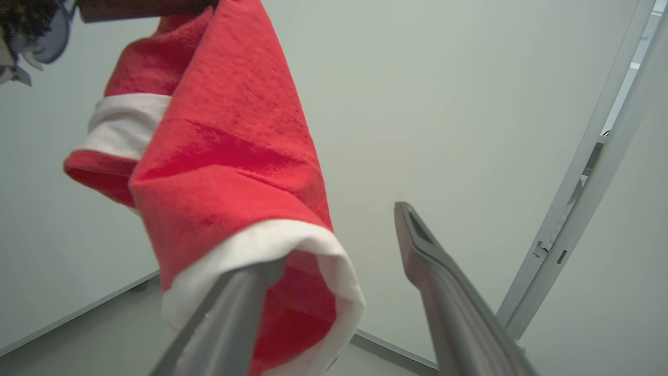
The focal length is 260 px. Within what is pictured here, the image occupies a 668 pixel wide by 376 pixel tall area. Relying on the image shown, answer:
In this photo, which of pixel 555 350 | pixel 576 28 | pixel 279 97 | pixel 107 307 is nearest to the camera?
pixel 279 97

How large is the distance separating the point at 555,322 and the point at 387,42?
770 millimetres

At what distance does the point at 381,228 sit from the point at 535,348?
0.47 metres

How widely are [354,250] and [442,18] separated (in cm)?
59.2

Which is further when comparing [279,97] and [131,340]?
[131,340]

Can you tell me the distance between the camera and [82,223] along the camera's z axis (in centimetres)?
53.2

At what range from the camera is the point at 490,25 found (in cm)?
52.3

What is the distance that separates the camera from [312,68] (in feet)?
2.13

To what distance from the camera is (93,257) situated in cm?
57.3

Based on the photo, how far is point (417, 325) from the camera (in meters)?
0.69

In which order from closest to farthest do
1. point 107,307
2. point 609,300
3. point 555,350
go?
point 609,300 < point 555,350 < point 107,307

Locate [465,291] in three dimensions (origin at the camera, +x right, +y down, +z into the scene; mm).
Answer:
(35, 28, 67)

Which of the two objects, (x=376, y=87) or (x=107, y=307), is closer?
(x=376, y=87)

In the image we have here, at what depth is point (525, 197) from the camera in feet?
1.84

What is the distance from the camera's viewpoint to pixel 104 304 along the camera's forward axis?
2.289 ft

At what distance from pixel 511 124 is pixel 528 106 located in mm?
48

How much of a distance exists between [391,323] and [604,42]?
79.9cm

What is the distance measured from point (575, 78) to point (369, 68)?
0.42 meters

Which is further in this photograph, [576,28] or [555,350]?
[555,350]

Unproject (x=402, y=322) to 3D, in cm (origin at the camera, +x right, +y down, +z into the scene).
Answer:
(18.9, 37.3, 69.9)

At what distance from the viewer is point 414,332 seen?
694 millimetres

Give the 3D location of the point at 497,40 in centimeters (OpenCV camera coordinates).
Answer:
(34.4, -30.9, 52.4)

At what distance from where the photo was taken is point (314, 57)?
25.32 inches
